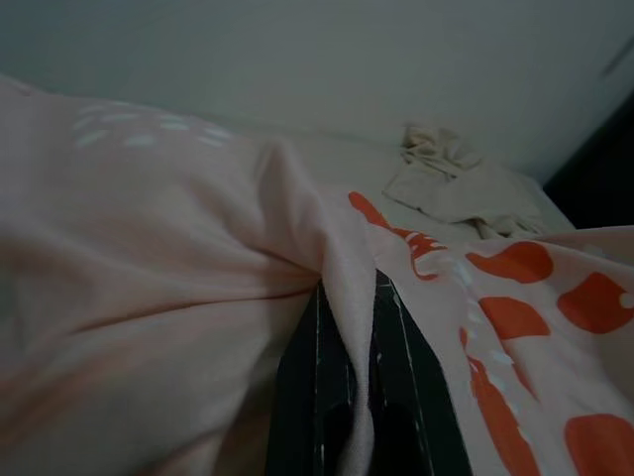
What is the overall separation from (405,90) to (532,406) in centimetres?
89.5

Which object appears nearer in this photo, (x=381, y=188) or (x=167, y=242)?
(x=167, y=242)

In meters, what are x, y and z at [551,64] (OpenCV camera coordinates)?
(0.535, -0.404, 0.944)

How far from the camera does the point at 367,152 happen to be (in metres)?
0.953

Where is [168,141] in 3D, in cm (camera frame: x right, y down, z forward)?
(-4.7, -3.0, 12.4)

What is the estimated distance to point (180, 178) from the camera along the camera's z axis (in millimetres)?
117

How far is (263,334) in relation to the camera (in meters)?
0.096

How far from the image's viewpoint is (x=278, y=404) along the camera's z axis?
0.066 m

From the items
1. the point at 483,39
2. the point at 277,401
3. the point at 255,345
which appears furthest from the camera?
the point at 483,39

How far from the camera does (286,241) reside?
0.108m

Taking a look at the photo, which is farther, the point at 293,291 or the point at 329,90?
the point at 329,90

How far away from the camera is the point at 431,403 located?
0.065 m

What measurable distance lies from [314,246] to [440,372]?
4.2 cm

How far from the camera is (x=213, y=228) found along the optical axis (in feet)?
0.372

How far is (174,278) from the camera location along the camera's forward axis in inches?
4.08

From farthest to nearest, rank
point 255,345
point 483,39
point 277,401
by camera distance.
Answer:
point 483,39 → point 255,345 → point 277,401

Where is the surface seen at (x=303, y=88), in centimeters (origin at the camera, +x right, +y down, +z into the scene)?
(-3.8, -31.6, 86.0)

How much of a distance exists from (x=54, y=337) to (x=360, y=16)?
2.813ft

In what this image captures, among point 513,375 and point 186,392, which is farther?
point 513,375

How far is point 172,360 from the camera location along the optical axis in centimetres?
8.6

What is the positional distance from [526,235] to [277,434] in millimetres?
946

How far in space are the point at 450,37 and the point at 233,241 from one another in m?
0.899
